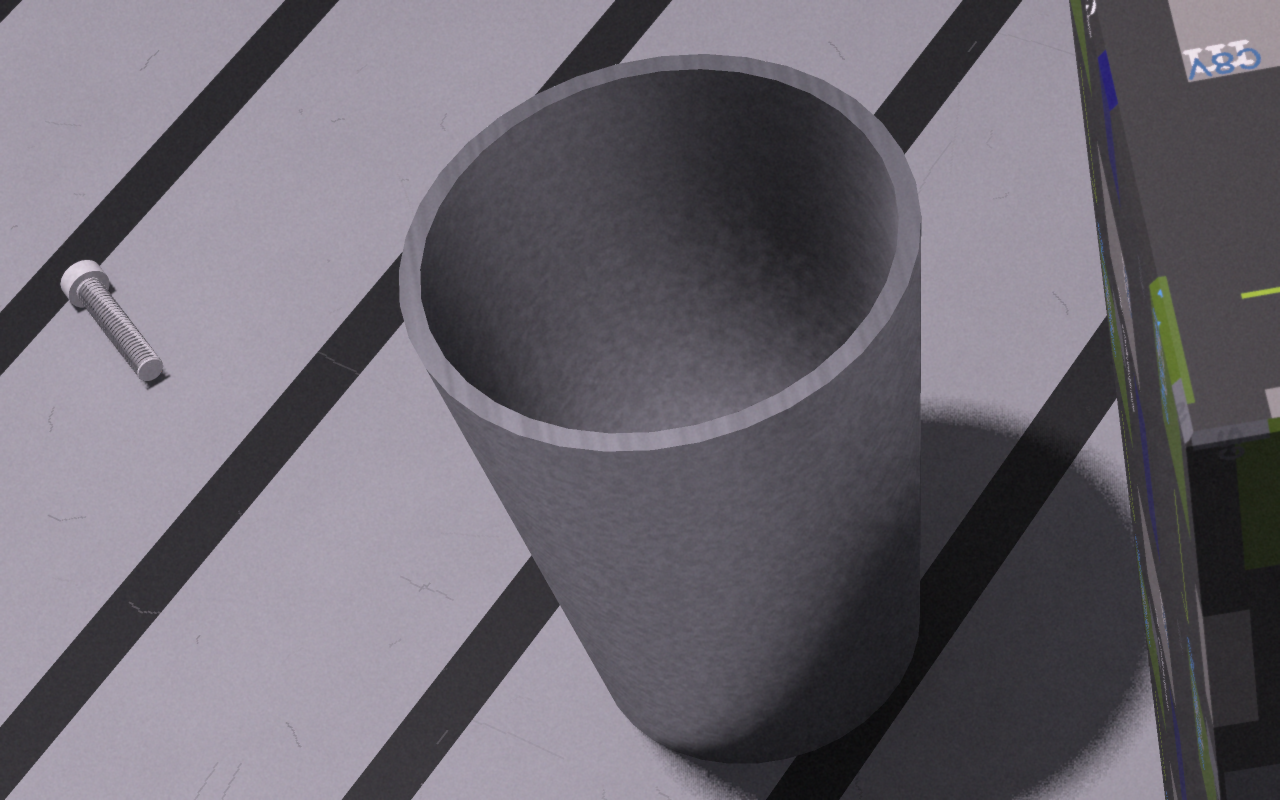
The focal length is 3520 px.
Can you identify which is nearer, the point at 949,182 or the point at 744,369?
the point at 744,369

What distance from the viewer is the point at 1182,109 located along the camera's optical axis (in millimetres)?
303

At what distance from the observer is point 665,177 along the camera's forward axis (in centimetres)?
51.0

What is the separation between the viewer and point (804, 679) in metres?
0.509

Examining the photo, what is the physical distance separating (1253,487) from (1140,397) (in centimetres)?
5.3

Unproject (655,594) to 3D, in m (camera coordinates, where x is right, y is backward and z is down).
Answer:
(0.002, -0.486, 0.027)

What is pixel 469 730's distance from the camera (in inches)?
21.29

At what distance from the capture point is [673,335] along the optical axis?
1.739ft

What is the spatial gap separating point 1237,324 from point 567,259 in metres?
0.234

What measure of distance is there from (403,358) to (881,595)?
0.119m

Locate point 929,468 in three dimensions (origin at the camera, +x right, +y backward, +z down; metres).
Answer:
(0.046, -0.557, 0.011)

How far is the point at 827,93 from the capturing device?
48.8 cm

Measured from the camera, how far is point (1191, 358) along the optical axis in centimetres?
28.6

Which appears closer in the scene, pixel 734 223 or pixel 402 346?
pixel 734 223

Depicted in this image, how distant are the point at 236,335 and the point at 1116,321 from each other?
0.886 feet

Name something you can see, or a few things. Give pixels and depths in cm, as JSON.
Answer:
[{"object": "cup", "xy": [683, 314], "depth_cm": 52.8}]

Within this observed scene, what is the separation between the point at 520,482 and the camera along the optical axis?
47.3cm

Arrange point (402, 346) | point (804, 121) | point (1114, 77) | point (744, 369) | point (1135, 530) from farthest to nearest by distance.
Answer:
1. point (402, 346)
2. point (744, 369)
3. point (804, 121)
4. point (1135, 530)
5. point (1114, 77)
